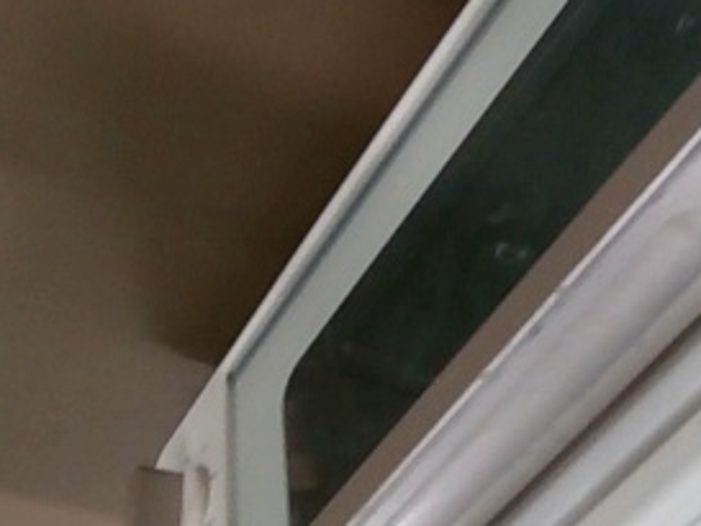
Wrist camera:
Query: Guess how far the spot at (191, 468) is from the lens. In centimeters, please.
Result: 36.1 cm
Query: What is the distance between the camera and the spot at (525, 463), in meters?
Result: 0.173 m
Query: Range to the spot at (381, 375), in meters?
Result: 0.318 m
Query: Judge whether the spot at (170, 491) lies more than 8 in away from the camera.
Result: Yes
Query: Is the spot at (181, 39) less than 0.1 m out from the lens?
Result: No
